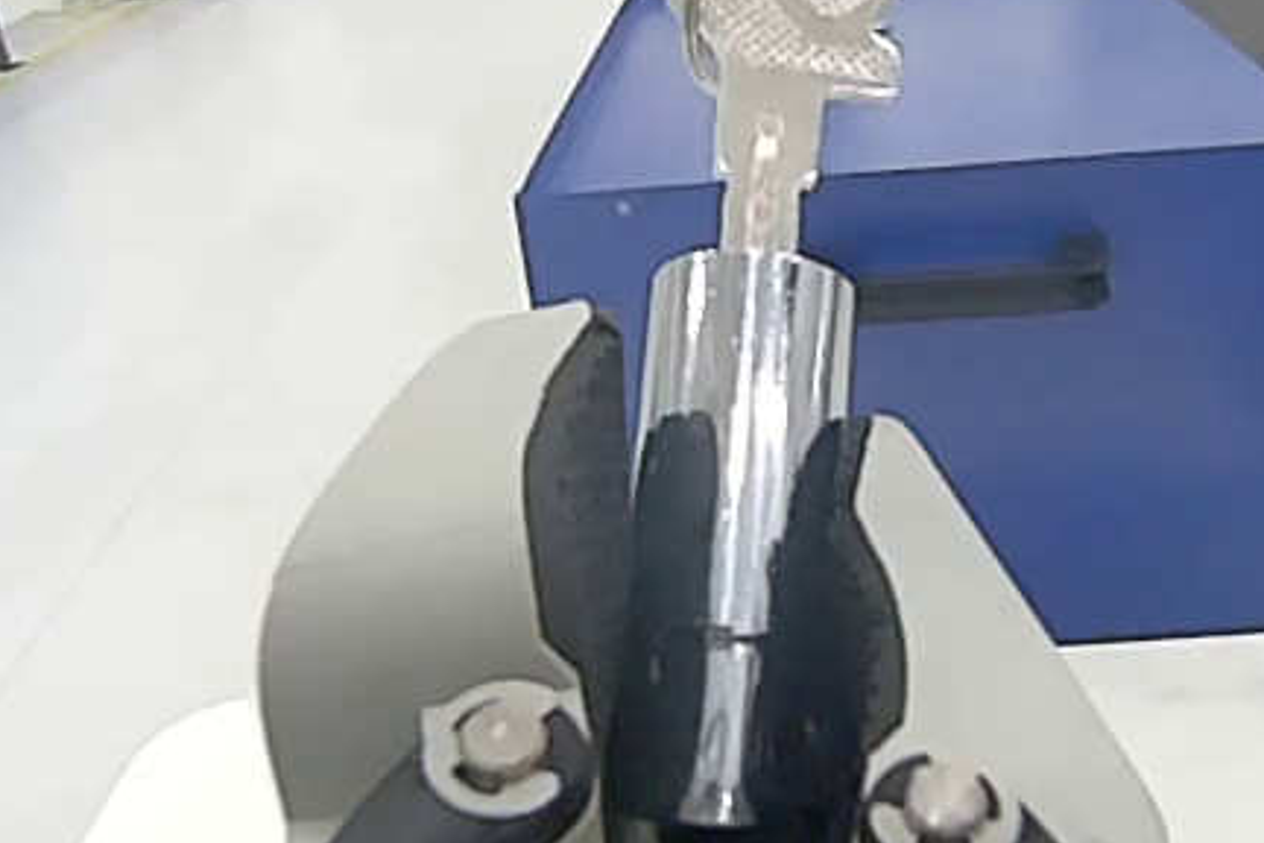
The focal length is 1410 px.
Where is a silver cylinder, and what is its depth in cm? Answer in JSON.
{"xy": [753, 335], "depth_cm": 11.9}
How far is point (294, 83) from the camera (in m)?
4.457
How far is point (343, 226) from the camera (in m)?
3.206
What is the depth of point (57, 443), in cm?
234.1
